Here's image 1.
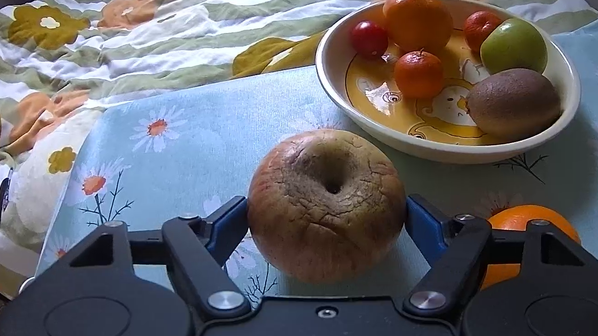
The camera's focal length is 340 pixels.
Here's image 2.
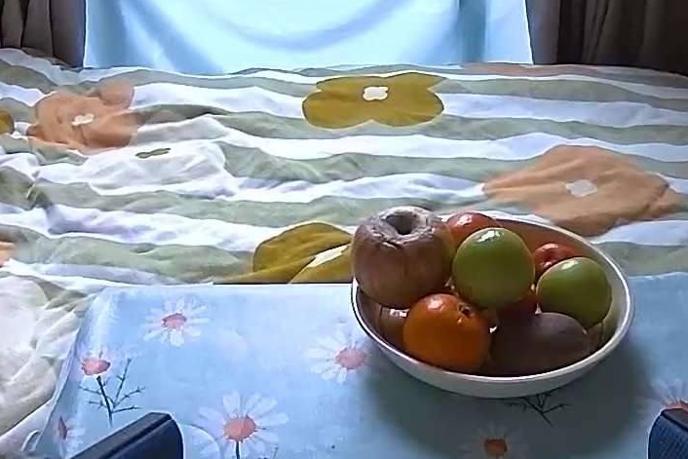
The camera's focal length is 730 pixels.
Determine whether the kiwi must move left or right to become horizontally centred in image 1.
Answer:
Left
